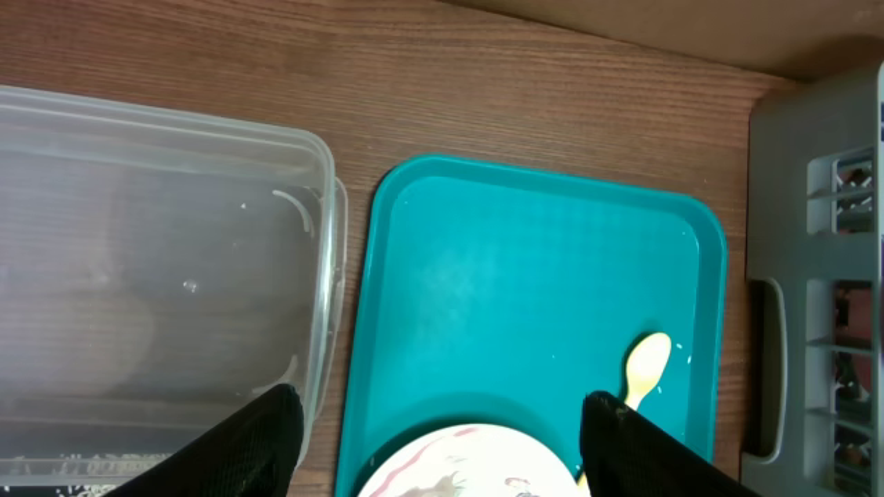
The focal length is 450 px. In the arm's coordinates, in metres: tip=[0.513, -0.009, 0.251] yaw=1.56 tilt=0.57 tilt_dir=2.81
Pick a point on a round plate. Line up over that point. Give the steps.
Round plate: pixel (471, 460)
Where the gripper would land: (375, 318)
Error right in the image ≈ 0.072 m
Error up in the image ≈ -0.103 m
Image right, in the arm's axes = (cos(yaw), sin(yaw)) = (cos(1.56), sin(1.56)) = (0.011, 1.000)
Image up, in the arm's axes = (-sin(yaw), cos(yaw)) = (-1.000, 0.011)
Move = error right × image right + error up × image up = 0.072 × (0.011, 1.000) + (-0.103) × (-1.000, 0.011) = (0.104, 0.071) m
Target = tip + move = (0.513, -0.009) + (0.104, 0.071) = (0.617, 0.062) m
Distance to move = √(0.104² + 0.071²) = 0.126 m
Lined up before moving (within 0.02 m)? 0.126 ≥ 0.02, so no
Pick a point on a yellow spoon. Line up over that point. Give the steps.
Yellow spoon: pixel (649, 356)
Where the gripper would land: (375, 318)
Error right in the image ≈ 0.224 m
Error up in the image ≈ -0.032 m
Image right, in the arm's axes = (cos(yaw), sin(yaw)) = (cos(1.56), sin(1.56)) = (0.011, 1.000)
Image up, in the arm's axes = (-sin(yaw), cos(yaw)) = (-1.000, 0.011)
Move = error right × image right + error up × image up = 0.224 × (0.011, 1.000) + (-0.032) × (-1.000, 0.011) = (0.034, 0.224) m
Target = tip + move = (0.513, -0.009) + (0.034, 0.224) = (0.547, 0.215) m
Distance to move = √(0.034² + 0.224²) = 0.227 m
Lined up before moving (within 0.02 m)? 0.227 ≥ 0.02, so no
